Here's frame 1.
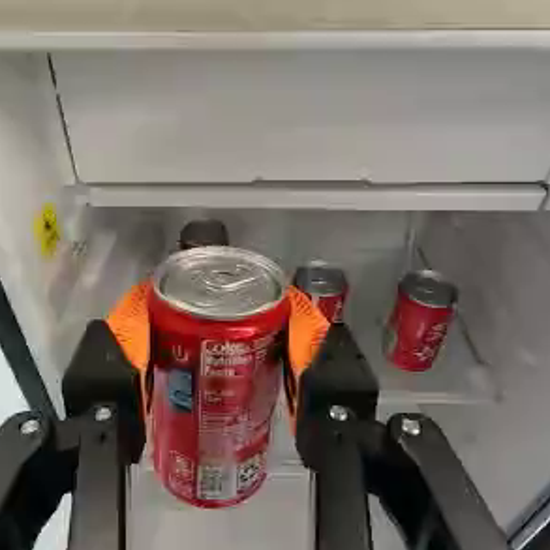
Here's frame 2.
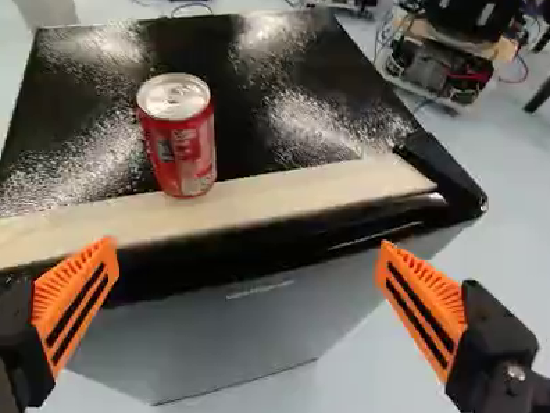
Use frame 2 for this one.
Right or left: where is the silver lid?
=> left
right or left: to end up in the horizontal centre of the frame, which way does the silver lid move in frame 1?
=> left
